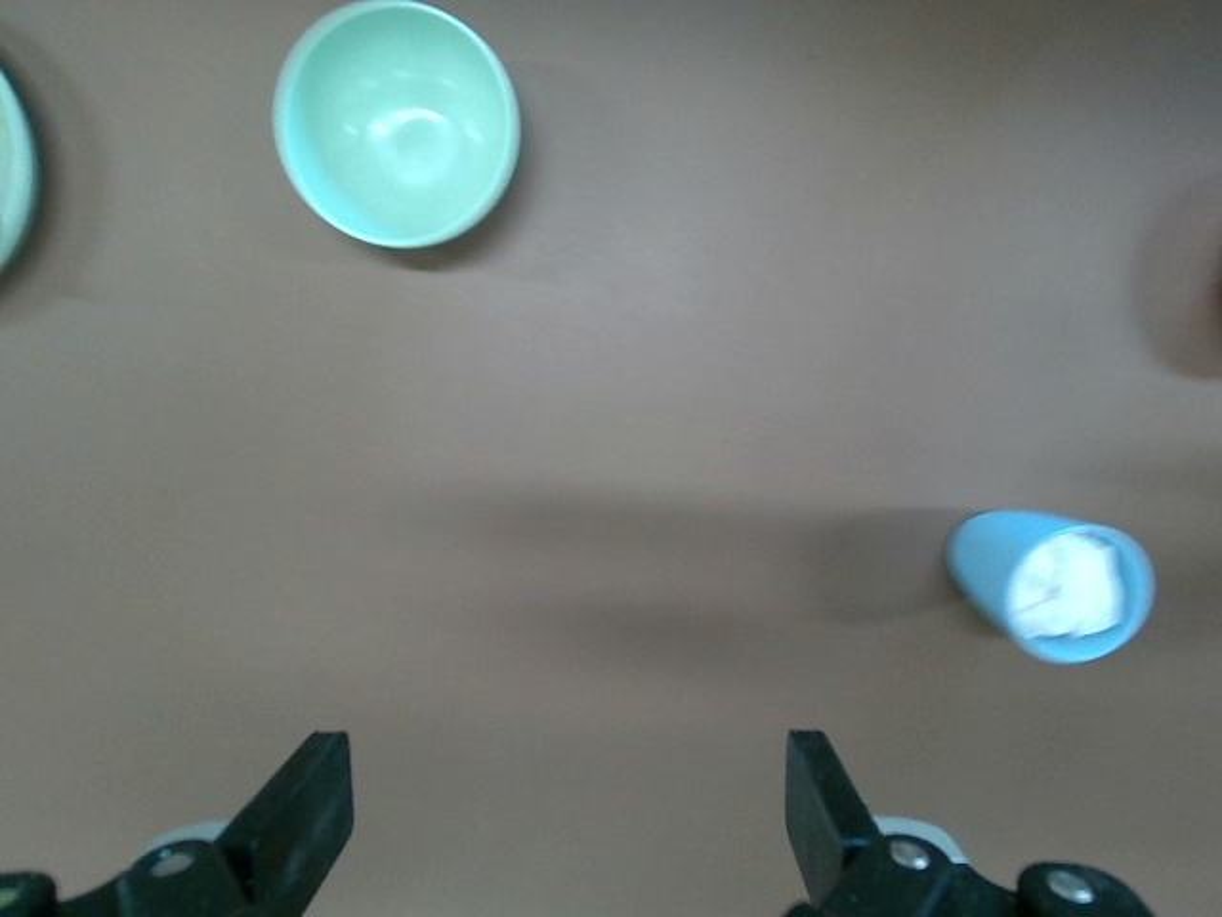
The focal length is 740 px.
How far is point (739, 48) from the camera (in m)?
0.47
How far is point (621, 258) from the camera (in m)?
0.48
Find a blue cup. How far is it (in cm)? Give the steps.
Pixel: (986, 549)
Opposite edges: (1032, 653), (1063, 517)
Span in the image = sqrt((1063 - 1032)^2 + (653 - 517)^2) = 139 px
True span: about 7.9 cm
Depth = focal length * true span / span in the image = 740 * 7.9 / 139 = 42.1 cm
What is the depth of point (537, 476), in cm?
50.3
